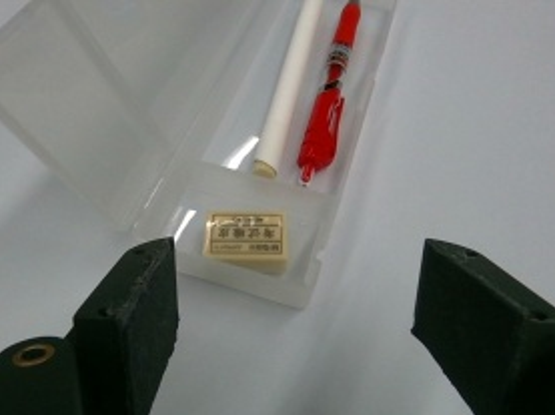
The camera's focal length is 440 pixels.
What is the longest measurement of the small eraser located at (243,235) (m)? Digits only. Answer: 0.031
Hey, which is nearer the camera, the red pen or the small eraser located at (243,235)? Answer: small eraser
